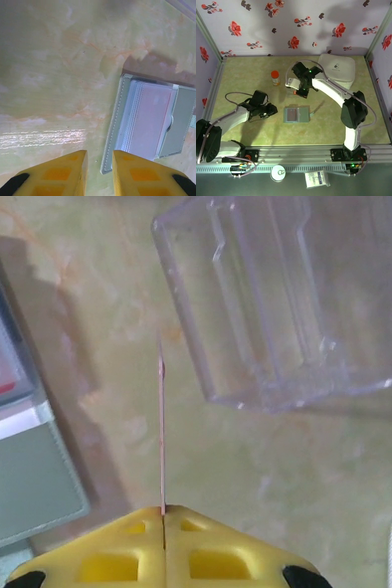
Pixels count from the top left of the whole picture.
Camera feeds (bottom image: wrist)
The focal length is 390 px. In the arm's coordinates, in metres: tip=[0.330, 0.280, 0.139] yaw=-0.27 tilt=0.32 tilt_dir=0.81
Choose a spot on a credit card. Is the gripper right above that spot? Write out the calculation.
Credit card: at (161, 423)
Spot straight below the gripper: (126, 407)
Gap right in the image ≈ 0.020 m
Gap up in the image ≈ -0.011 m
Image right, in the arm's axes = (cos(yaw), sin(yaw)) = (cos(-0.27), sin(-0.27)) = (0.964, -0.267)
Image up, in the arm's axes = (-sin(yaw), cos(yaw)) = (0.267, 0.964)
Move = gap right × image right + gap up × image up = 0.020 × (0.964, -0.267) + (-0.011) × (0.267, 0.964) = (0.016, -0.016) m
Target = tip + move = (0.330, 0.280) + (0.016, -0.016) = (0.346, 0.264) m
Length of the move = √(0.016² + (-0.016)²) = 0.023 m
Lined up (within 0.02 m)? 0.023 ≥ 0.02, so no
